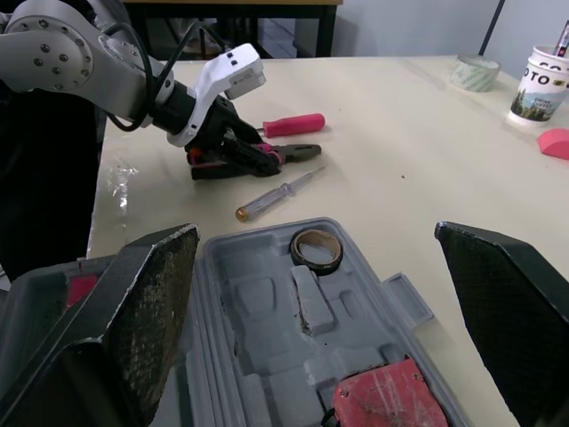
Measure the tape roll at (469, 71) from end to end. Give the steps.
Real size ≈ 8.1 cm
Edges: (455, 66), (495, 80)
Size in pixels = √((495 − 455)² + (80 − 66)²) = 42 px
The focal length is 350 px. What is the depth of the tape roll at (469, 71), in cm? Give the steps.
Depth = focal length × real size / size in pixels = 350 × 8.1 / 42 = 67.5 cm
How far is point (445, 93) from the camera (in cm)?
67.7
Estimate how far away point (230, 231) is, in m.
0.332
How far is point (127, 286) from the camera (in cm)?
6.2
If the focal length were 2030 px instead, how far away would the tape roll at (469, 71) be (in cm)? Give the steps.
Depth = focal length × real size / size in pixels = 2030 × 8.1 / 42 = 391.5 cm
